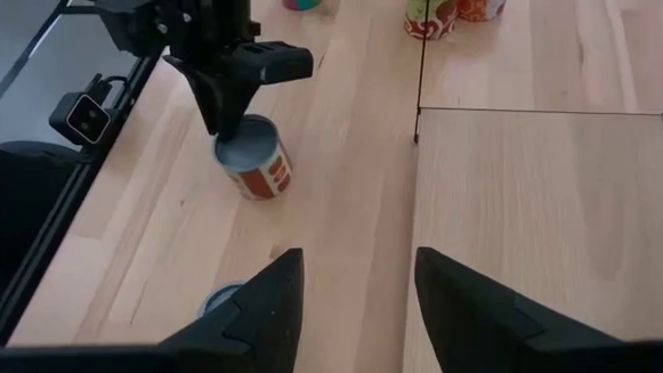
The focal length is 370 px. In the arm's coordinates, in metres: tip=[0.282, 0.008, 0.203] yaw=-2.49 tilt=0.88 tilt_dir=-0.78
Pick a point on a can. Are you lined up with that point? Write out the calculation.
Can: pixel (251, 155)
Going straight down, the gripper lands at: (383, 356)
Gap right in the image ~ -0.102 m
Gap up in the image ~ 0.156 m
Image right, in the arm's axes = (cos(yaw), sin(yaw)) = (cos(-2.49), sin(-2.49)) = (-0.795, -0.606)
Image up, in the arm's axes = (-sin(yaw), cos(yaw)) = (0.606, -0.795)
Move = gap right * image right + gap up * image up = -0.102 * (-0.795, -0.606) + 0.156 * (0.606, -0.795) = (0.176, -0.062) m
New position = tip + move = (0.282, 0.008) + (0.176, -0.062) = (0.458, -0.054) m
Length of the move = sqrt(0.176**2 + (-0.062)**2) = 0.187 m
Lined up (within 0.02 m)? 0.187 >= 0.02, so no
